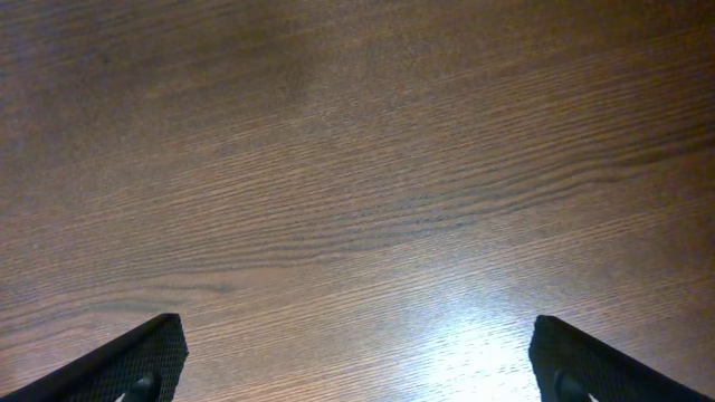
Where along the depth axis is the surface at (x=279, y=191), counting from the camera (m)? Roughly is fine.
0.24 metres

What's the straight distance from the surface at (x=269, y=64) over to the surface at (x=18, y=133) (m)? Roughly is fine.
0.17 metres

Give the depth of the surface at (x=478, y=360) relative to the camera. Measure in m. Roughly is fine.
0.25 metres

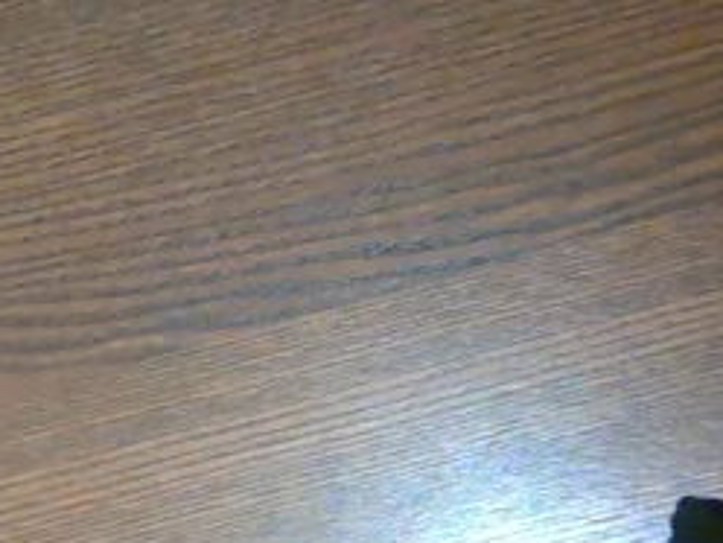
Where along the depth axis is the surface at (x=424, y=153), counting from the camera (m)? Roughly is fine.
0.24 metres

What's the straight distance from the surface at (x=599, y=468) over to the surface at (x=77, y=328) (m)? Roughly is fine.
0.14 metres

Give the depth of the surface at (x=534, y=182) relative to the camera. Measure in m. Roughly is fine.
0.25 metres

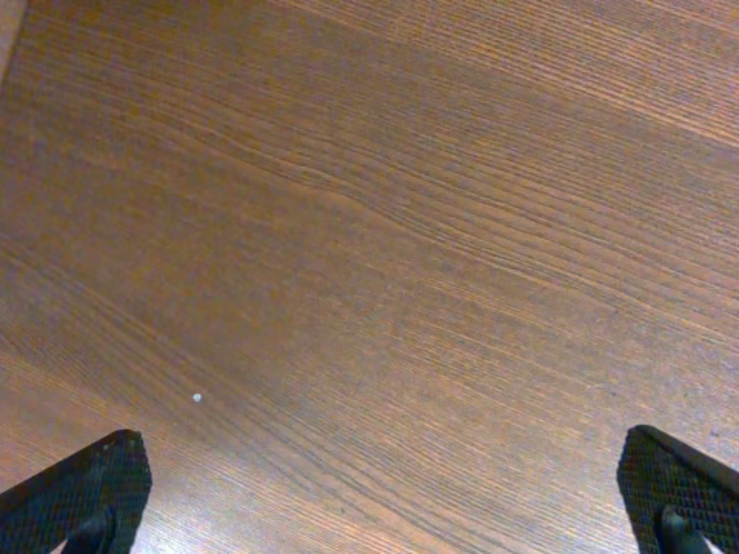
Where along the depth axis is the surface at (x=165, y=263), counting from the camera (m)? Roughly is fine.
0.33 metres

What's the straight distance from the surface at (x=240, y=254) over to the surface at (x=5, y=143) (m)? Roughly is fine.
0.19 metres

Give the depth of the surface at (x=5, y=143) relative to the camera. Measure in m. Roughly is fine.
0.35 metres

